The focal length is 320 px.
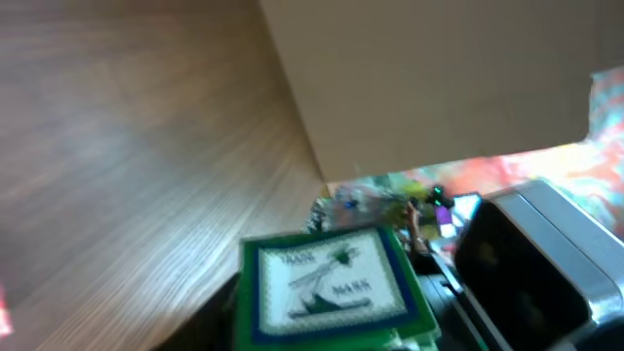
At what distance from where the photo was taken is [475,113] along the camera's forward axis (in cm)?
75.1

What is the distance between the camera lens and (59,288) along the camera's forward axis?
32.5 cm

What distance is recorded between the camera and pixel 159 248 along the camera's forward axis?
1.433 feet

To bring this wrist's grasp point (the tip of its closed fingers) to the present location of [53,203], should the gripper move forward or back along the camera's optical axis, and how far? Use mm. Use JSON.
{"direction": "forward", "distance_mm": 233}

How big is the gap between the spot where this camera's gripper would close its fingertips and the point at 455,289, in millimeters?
74

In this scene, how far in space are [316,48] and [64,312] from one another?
0.69m

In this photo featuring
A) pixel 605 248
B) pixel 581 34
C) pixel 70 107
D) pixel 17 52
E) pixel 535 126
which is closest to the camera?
pixel 605 248

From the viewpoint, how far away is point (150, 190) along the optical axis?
1.430 feet

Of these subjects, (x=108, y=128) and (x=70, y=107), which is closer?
(x=70, y=107)

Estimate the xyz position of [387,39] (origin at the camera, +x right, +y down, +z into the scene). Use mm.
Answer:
(172, -313, 720)

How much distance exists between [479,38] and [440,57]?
0.271 ft

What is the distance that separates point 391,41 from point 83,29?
58.5cm

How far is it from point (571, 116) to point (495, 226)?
801 millimetres

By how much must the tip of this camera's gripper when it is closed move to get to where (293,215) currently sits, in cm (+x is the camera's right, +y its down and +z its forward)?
(-4.5, 6.4, 69.2)

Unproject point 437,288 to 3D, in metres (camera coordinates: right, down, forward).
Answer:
(0.054, 0.048, 0.136)

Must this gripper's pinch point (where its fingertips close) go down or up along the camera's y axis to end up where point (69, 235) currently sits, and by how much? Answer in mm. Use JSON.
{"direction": "down", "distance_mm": 30}

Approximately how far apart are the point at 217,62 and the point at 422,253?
0.56 meters

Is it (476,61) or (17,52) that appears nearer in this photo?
(17,52)

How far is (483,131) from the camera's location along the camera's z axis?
76.8 cm

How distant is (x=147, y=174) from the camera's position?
0.43 metres

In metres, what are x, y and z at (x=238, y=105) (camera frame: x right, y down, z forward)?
(-0.149, -0.142, 0.636)

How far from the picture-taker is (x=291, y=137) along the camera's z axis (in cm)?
82.3

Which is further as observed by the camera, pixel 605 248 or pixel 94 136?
pixel 94 136

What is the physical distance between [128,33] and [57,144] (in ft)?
0.62

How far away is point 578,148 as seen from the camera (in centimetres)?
195.5

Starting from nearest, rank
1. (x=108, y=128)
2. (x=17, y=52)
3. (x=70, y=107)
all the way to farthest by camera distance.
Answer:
1. (x=17, y=52)
2. (x=70, y=107)
3. (x=108, y=128)

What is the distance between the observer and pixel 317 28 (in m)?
0.75
